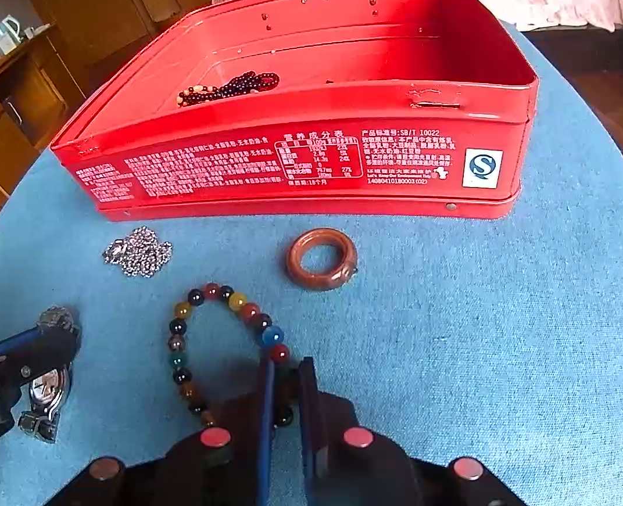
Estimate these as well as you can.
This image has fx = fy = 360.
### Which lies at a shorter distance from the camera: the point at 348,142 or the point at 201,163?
The point at 348,142

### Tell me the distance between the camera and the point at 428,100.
About 0.111 m

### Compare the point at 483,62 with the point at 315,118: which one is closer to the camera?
The point at 315,118

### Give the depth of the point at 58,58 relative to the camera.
About 1.538 m

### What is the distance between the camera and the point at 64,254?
About 0.206 m

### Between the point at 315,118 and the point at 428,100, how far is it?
About 0.042 m

